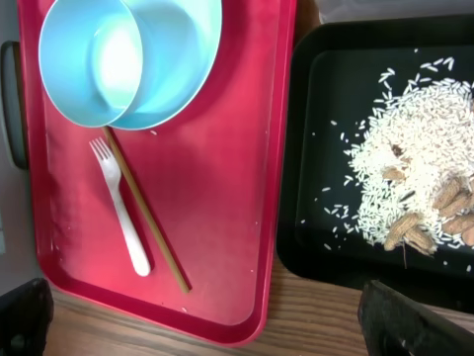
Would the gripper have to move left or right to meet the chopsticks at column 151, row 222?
left

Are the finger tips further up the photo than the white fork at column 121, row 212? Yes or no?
no

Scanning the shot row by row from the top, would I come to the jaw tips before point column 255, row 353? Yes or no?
yes

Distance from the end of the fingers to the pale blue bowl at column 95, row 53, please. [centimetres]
approx. 31.1 cm

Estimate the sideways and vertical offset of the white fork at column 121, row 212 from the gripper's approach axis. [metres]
left by 0.093 m and down by 0.109 m

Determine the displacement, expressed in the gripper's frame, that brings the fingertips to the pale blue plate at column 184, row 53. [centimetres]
left by 2.1 cm, up by 5.2 cm and forward by 24.3 cm

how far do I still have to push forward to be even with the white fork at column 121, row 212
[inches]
approx. 9.1 in

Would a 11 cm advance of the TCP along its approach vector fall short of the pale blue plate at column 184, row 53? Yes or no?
yes

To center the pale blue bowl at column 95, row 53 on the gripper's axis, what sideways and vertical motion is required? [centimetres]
left by 11.7 cm and up by 5.0 cm

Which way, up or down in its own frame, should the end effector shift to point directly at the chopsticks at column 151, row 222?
down

